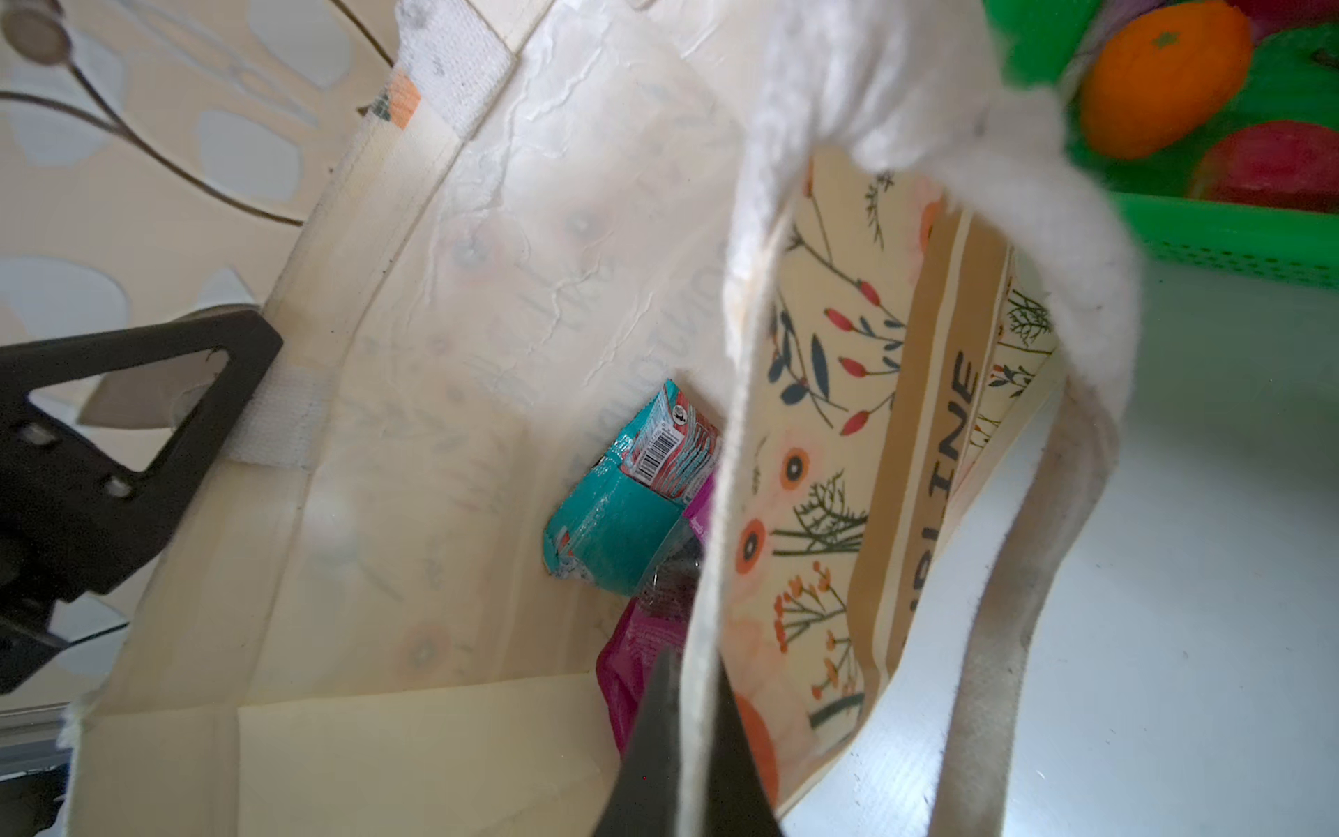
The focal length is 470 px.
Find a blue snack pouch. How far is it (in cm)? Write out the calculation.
Position in the image: (607, 530)
Opposite edges: (578, 577), (690, 403)
Size in the image = sqrt((690 - 578)^2 + (577 - 403)^2) = 207 px
Real size: about 11.9 cm
Depth = focal length * real size / size in the image = 470 * 11.9 / 207 = 27.0 cm
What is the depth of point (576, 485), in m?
0.29
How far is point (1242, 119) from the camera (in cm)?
25.4
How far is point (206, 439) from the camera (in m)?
0.16
